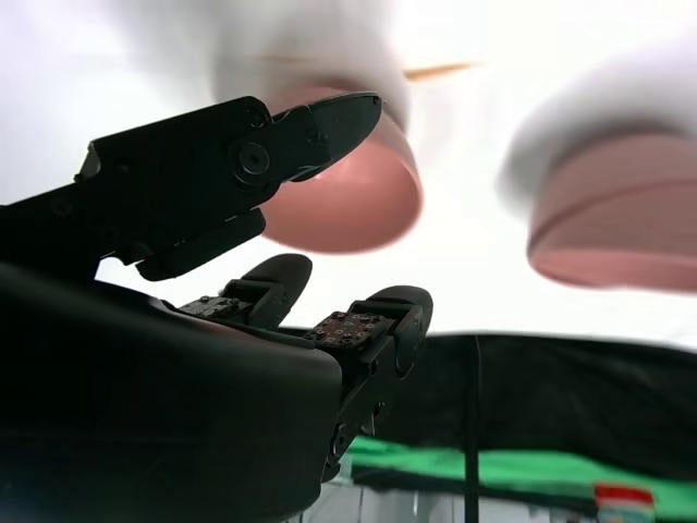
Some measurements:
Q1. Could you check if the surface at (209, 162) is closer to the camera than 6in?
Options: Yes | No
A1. Yes

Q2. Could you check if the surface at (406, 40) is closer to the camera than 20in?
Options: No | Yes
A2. Yes

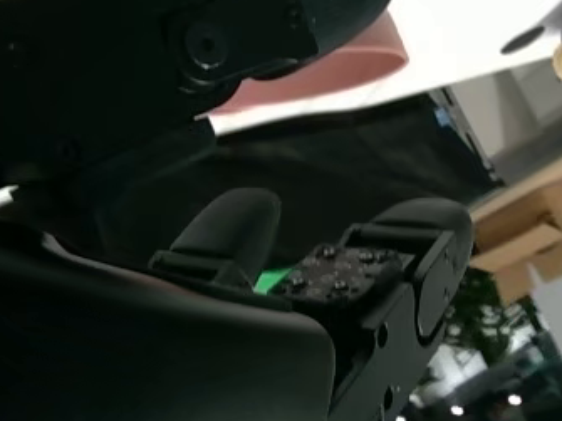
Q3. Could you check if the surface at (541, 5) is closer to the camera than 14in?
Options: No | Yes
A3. No

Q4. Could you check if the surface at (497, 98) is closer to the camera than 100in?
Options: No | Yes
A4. Yes

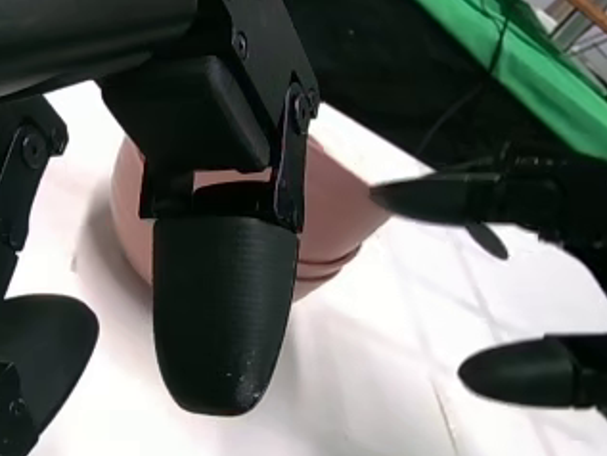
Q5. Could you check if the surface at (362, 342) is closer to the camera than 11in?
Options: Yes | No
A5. No

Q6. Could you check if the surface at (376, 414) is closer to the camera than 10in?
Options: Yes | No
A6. No

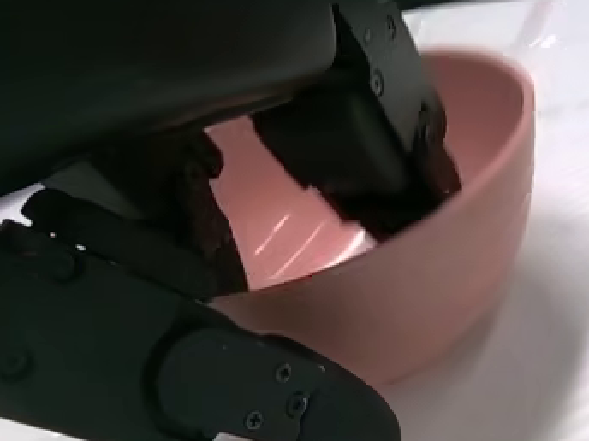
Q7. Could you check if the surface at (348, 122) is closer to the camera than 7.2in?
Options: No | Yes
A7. Yes

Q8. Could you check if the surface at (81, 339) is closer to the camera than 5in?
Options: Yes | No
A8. Yes

